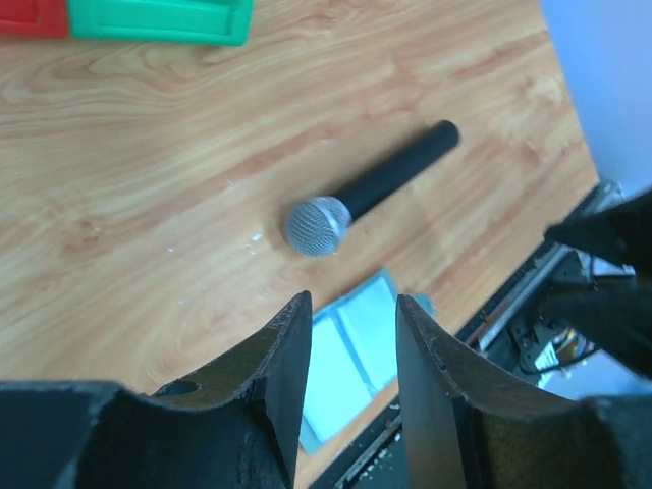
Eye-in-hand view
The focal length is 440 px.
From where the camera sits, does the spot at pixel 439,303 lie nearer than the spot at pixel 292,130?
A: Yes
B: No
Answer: B: No
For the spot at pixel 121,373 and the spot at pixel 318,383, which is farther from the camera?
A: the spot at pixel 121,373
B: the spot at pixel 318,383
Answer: B: the spot at pixel 318,383
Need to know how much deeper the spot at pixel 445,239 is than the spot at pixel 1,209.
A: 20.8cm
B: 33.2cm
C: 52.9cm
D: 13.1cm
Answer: A: 20.8cm
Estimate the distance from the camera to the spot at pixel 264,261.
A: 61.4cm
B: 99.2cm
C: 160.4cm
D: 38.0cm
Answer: D: 38.0cm
